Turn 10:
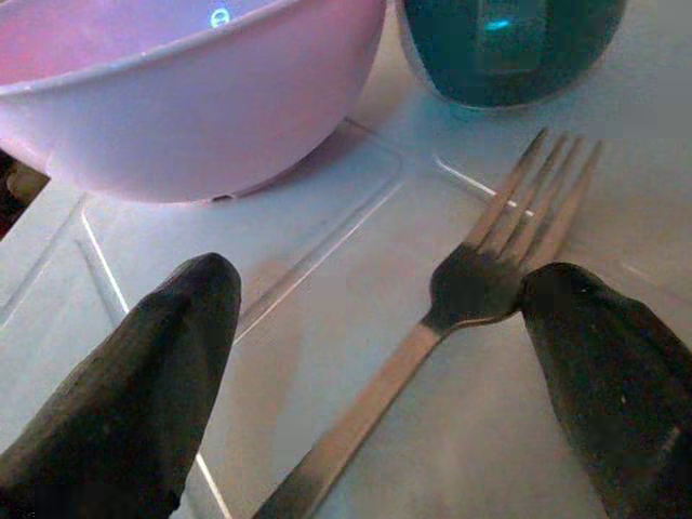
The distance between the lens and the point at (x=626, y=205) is 0.114 m.
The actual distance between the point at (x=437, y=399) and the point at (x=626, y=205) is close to 0.072 m.
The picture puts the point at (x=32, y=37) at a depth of 0.154 m.
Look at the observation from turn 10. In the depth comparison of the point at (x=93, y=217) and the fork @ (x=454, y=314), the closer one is the fork @ (x=454, y=314).
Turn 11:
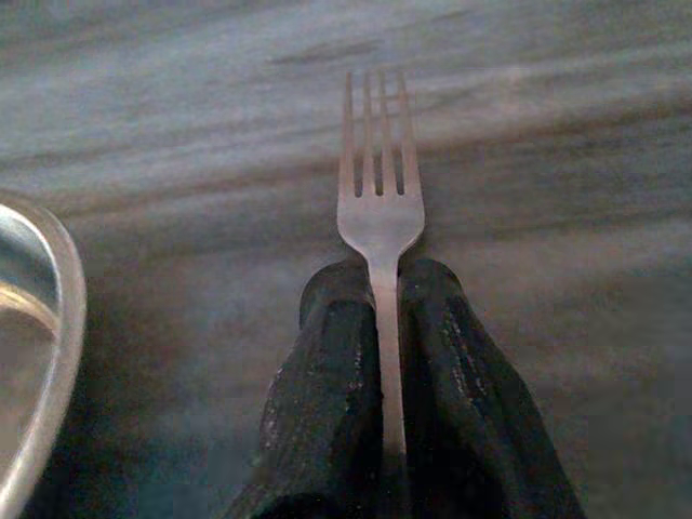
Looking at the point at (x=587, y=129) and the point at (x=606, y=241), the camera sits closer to the point at (x=606, y=241).
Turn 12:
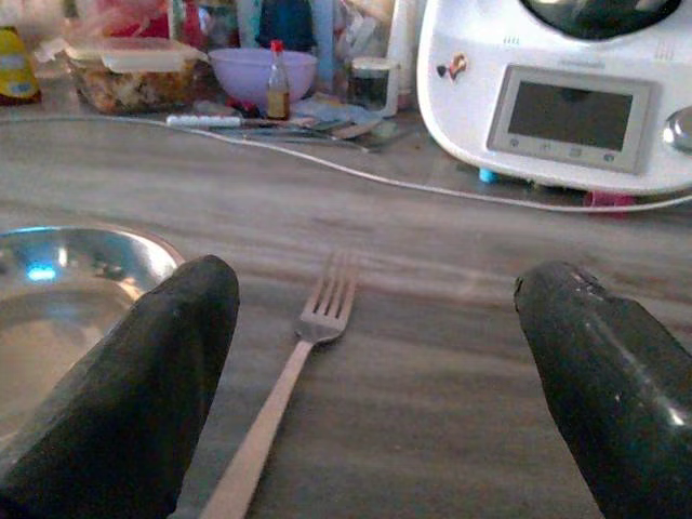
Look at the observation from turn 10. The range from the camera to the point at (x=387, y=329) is 0.106 m.
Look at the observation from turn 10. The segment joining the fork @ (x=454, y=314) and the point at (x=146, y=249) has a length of 0.105 m.
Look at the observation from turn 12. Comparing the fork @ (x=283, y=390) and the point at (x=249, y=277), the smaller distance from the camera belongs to the fork @ (x=283, y=390).
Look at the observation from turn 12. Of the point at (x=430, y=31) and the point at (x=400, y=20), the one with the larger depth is the point at (x=400, y=20).
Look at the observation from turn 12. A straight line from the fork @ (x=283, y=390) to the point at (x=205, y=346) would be 0.101 m long.
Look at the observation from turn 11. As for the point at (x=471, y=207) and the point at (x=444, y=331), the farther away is the point at (x=471, y=207).
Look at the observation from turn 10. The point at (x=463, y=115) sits 0.155 m from the camera.
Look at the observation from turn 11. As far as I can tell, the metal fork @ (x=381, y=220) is 0.120 m from the camera.
